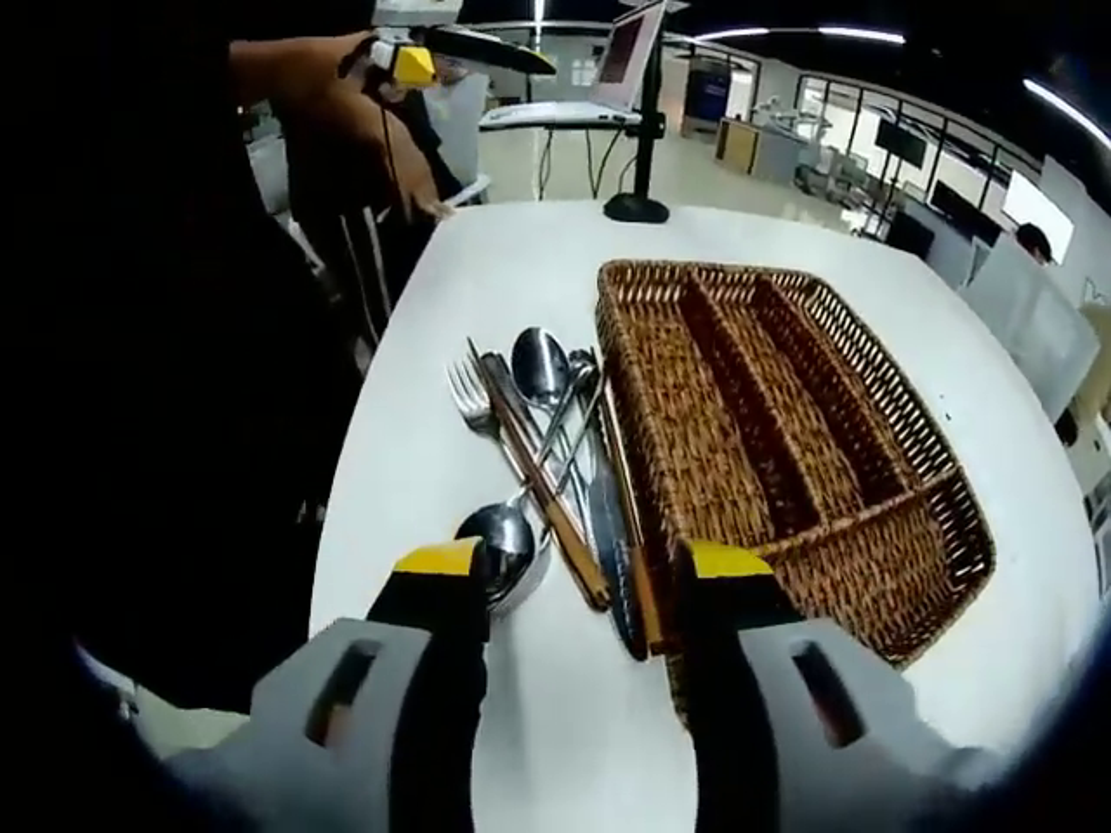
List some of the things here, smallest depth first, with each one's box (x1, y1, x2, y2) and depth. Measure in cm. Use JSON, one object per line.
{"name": "brown wooden chopstick", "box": [601, 392, 665, 654], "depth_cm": 15.4}
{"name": "brown wooden chopstick", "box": [469, 342, 611, 611], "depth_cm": 16.0}
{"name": "metal knife", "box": [587, 418, 648, 661], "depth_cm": 20.4}
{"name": "brown wicker basket", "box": [599, 262, 993, 666], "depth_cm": 22.2}
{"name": "metal spoon", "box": [510, 328, 590, 535], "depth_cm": 25.8}
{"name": "silver fork", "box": [446, 359, 554, 552], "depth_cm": 25.9}

